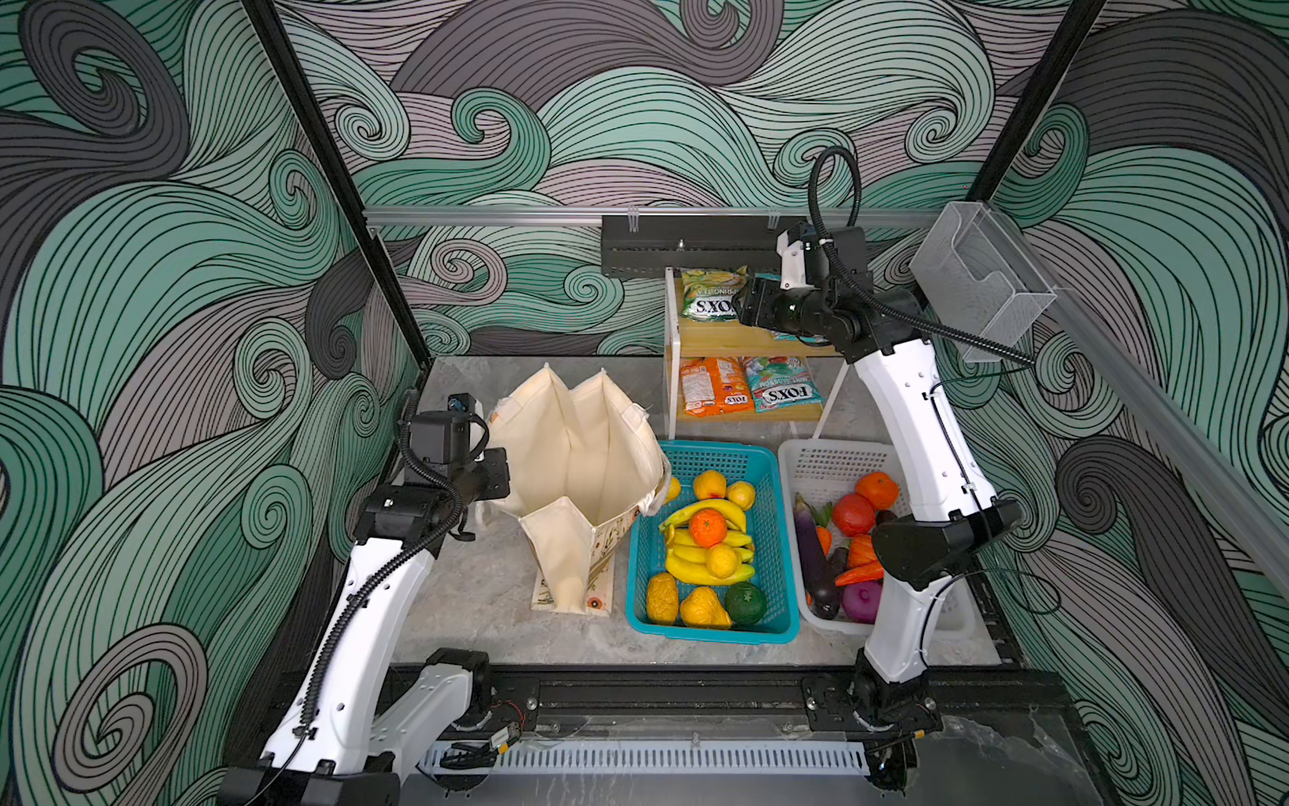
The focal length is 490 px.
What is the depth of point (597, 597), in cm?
85.5
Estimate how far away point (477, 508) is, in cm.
68.8
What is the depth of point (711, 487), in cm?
93.7
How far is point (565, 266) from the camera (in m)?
1.08
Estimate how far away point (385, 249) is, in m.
1.04
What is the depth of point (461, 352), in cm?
126.8
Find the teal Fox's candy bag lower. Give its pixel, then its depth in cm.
(779, 383), 92.8 cm
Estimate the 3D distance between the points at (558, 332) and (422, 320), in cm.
32.9
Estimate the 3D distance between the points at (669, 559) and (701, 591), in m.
0.07
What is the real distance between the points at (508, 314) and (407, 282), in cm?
22.9
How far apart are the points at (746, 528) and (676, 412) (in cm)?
25.5
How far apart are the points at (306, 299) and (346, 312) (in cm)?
11.4
